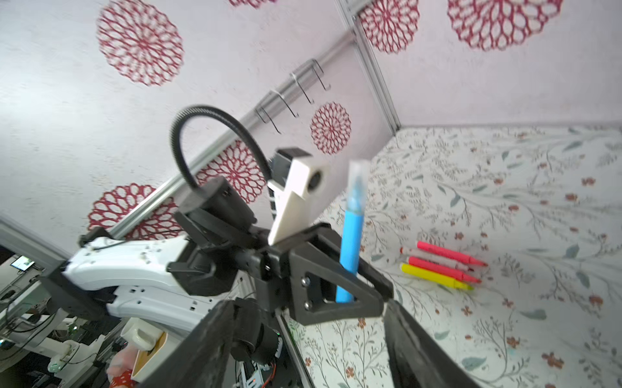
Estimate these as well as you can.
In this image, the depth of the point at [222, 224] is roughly 230 millimeters.
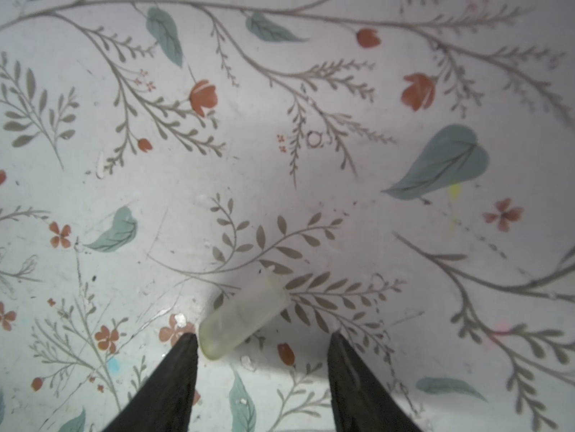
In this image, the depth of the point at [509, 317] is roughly 96 millimeters.
